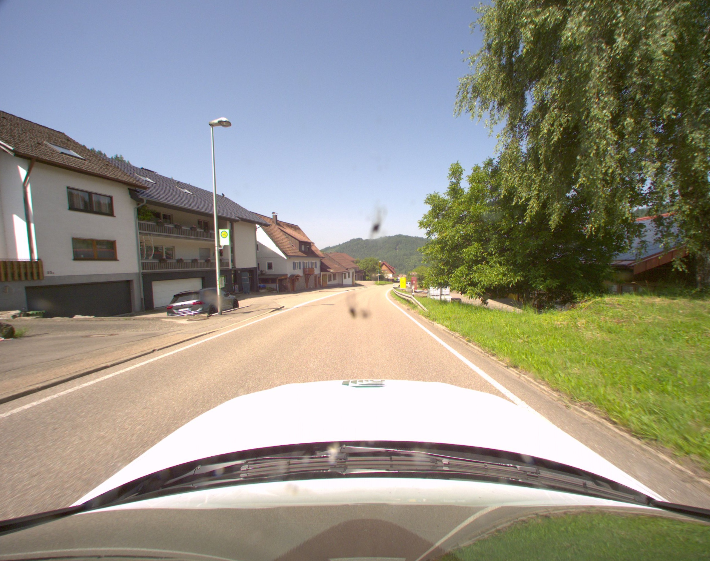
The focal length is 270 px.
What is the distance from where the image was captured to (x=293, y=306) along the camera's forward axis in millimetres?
16266

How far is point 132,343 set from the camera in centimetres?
633

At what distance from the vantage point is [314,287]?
49.8m

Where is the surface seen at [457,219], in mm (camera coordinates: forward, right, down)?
(14681, 5417, -3250)

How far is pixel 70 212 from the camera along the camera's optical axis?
48.5 feet

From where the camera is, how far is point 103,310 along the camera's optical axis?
16584 millimetres

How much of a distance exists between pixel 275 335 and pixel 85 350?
13.0 feet

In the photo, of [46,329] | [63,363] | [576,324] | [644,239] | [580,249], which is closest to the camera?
[63,363]

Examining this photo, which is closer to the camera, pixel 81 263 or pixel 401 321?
pixel 401 321

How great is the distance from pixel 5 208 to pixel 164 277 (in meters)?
8.16

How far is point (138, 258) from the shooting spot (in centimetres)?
1826

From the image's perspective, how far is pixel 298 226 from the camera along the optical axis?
54.8m

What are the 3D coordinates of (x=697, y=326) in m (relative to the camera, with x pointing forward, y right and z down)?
(5.23, 6.65, 0.93)

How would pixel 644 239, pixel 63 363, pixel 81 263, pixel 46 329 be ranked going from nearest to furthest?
pixel 63 363
pixel 644 239
pixel 46 329
pixel 81 263

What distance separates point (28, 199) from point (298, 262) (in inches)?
1225

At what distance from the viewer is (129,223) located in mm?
17841

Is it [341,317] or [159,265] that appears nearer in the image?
[341,317]

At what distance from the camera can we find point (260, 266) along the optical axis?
40524 mm

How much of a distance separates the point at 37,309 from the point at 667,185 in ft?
83.4

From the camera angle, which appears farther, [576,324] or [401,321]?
[401,321]

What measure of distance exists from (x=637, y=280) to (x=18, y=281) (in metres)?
36.2

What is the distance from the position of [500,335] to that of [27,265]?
20890mm

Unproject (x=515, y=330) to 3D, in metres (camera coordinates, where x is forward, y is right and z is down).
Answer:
(6.18, 3.63, 1.19)
